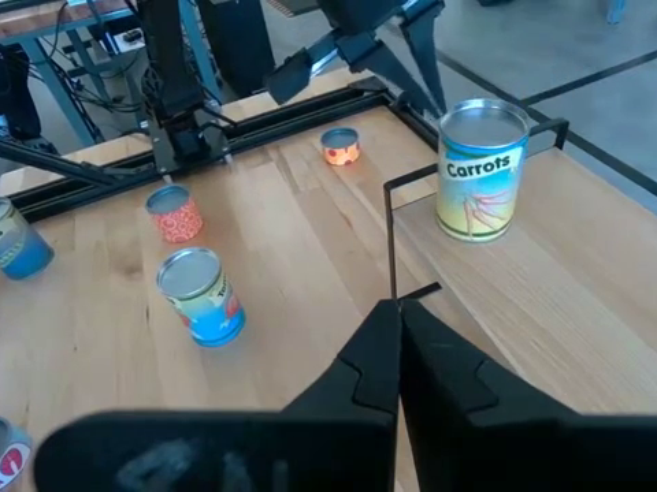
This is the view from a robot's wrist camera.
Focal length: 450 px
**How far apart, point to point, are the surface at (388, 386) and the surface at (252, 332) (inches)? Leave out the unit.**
19

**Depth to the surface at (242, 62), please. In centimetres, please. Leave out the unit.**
252

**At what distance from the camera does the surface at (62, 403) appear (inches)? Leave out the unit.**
20

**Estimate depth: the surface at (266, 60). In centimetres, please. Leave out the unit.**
262

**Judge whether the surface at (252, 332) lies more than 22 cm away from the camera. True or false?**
True

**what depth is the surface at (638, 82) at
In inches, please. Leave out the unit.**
93

